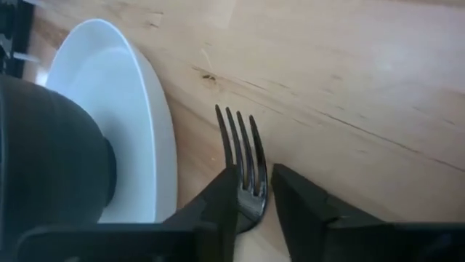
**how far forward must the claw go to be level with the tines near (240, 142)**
0.009 m.

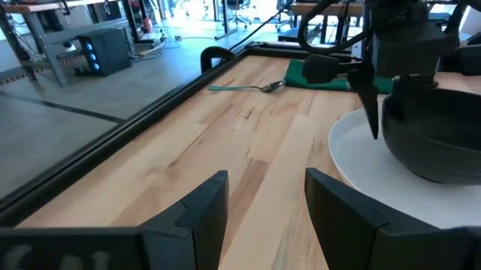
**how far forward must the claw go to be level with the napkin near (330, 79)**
0.192 m.

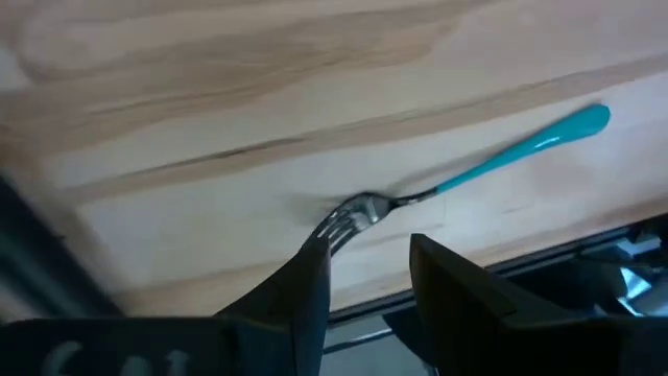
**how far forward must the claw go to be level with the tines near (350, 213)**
0.093 m.

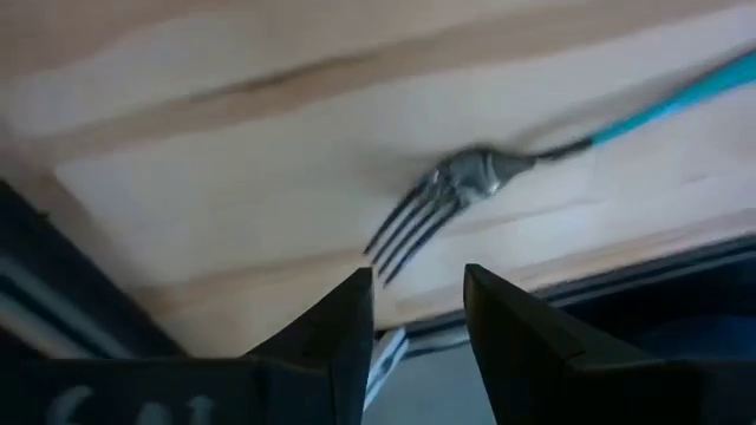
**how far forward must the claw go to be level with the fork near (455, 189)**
0.058 m.

